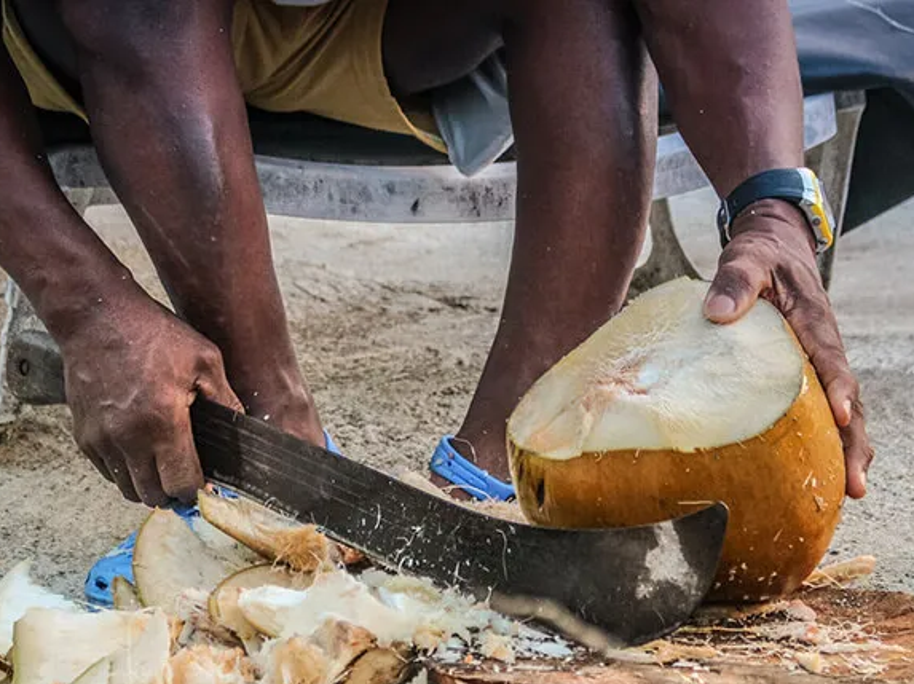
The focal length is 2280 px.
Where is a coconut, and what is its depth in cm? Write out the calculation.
Pixel: (688, 436)
Edges: (535, 385), (841, 490)
Span in pixels = √((841 - 535)² + (490 - 385)²) = 324 px
Actual span ≈ 18.4 cm
Distance from the camera = focal length · actual span / span in pixels = 2280 · 18.4 / 324 = 129.5 cm
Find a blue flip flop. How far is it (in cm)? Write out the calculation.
Pixel: (128, 542)
Edges: (86, 587), (326, 434)
Span in pixels = √((326 - 86)² + (587 - 434)²) = 285 px
Actual span ≈ 18.1 cm
Distance from the camera = focal length · actual span / span in pixels = 2280 · 18.1 / 285 = 144.8 cm
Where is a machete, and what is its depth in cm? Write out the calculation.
Pixel: (469, 538)
Edges: (201, 456), (704, 595)
Span in pixels = √((704 - 201)² + (595 - 456)²) = 522 px
Actual span ≈ 29.8 cm
Distance from the camera = focal length · actual span / span in pixels = 2280 · 29.8 / 522 = 130.2 cm
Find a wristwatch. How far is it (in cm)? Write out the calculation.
Pixel: (785, 192)
Edges: (721, 200), (830, 209)
Span in pixels = √((830 - 721)² + (209 - 200)²) = 109 px
Actual span ≈ 6.8 cm
Distance from the camera = focal length · actual span / span in pixels = 2280 · 6.8 / 109 = 142.2 cm
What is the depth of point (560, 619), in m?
1.272
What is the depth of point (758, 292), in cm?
131.9
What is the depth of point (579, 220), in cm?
155.6
